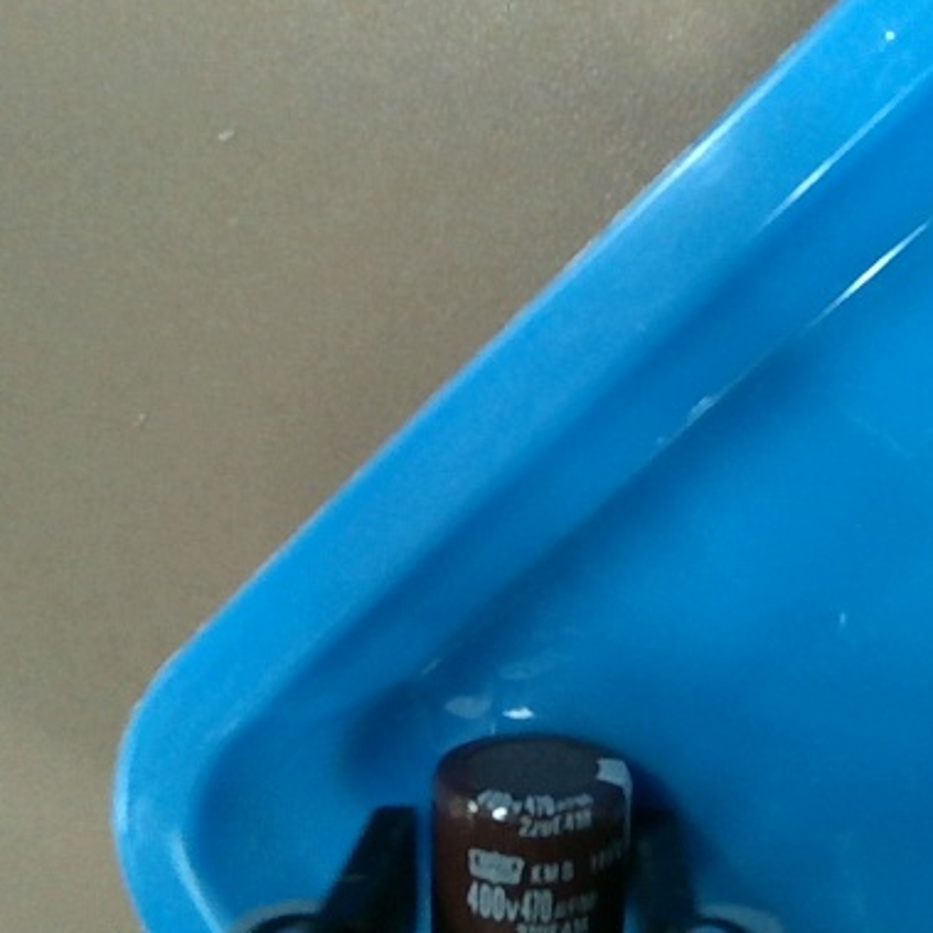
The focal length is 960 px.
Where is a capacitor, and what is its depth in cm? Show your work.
Position in the image: (528, 919)
Opposite edges: (434, 919), (624, 919)
Span in the image = 624 − 434 = 190 px
True span ≈ 2.7 cm
Distance = focal length × true span ÷ span in the image = 960 × 2.7 ÷ 190 = 13.6 cm
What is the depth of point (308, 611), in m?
0.126
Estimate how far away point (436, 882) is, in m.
0.136
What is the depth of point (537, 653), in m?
0.151
